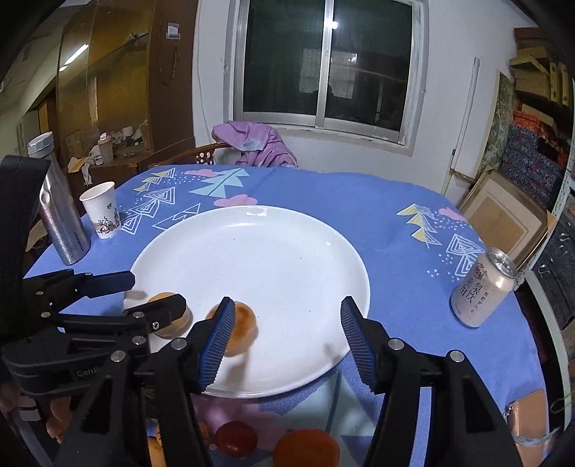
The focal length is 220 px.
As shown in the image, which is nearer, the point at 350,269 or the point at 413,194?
the point at 350,269

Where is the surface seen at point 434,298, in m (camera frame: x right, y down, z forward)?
(0.191, 0.070, 0.239)

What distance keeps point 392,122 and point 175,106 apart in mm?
1313

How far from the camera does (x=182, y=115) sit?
41.71 inches

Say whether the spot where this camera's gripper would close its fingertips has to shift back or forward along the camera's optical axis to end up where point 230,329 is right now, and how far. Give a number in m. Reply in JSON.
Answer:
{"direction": "back", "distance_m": 0.021}

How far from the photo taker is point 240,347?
180 mm

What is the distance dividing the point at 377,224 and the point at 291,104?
120.9 cm

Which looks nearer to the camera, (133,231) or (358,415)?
(358,415)

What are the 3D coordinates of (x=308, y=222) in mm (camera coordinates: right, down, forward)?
(27, -30, 295)

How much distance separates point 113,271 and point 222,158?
119.4cm

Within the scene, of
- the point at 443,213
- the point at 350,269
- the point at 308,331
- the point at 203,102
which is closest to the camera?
the point at 308,331

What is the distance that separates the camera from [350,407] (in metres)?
0.144

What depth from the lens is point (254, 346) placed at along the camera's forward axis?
0.599ft

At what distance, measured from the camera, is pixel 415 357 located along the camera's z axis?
6.5 centimetres

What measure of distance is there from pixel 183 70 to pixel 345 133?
1073 millimetres

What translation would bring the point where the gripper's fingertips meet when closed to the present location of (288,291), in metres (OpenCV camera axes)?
(-0.002, 0.014, 0.107)

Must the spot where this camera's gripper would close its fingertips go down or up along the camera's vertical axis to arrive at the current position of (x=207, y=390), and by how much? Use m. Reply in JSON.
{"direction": "down", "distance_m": 0.062}

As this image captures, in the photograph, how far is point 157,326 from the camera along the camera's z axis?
0.111m

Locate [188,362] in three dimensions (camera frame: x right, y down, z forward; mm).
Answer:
(-38, 44, 68)

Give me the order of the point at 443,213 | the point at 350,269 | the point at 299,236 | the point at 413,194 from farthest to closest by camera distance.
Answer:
1. the point at 413,194
2. the point at 443,213
3. the point at 299,236
4. the point at 350,269

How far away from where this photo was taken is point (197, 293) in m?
0.224

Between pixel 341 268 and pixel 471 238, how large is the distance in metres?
0.330

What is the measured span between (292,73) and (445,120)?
97.2 cm

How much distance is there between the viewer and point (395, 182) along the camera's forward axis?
50.9 centimetres

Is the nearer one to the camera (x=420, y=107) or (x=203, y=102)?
(x=420, y=107)

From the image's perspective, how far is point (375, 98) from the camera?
1.069 metres

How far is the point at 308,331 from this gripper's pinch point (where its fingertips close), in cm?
8.3
